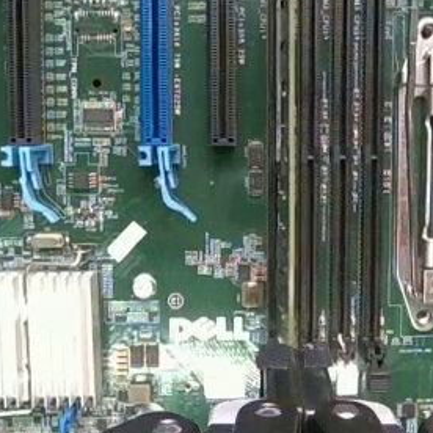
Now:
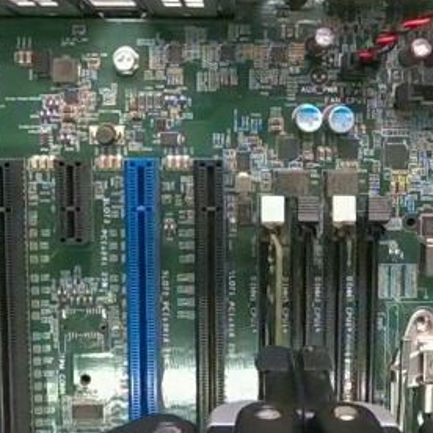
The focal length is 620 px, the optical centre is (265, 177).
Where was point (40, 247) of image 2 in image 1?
out of view
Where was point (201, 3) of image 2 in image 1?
out of view
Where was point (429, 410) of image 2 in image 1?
out of view
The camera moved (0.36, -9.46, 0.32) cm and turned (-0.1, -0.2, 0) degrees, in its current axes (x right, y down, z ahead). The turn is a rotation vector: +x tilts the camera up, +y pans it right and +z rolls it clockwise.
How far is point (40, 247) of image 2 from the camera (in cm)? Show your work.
Same point in image 1: out of view, so can't triangulate
Depth ~ 19.1 cm
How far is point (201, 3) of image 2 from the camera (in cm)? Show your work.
Same point in image 1: out of view, so can't triangulate
Depth ~ 17.2 cm
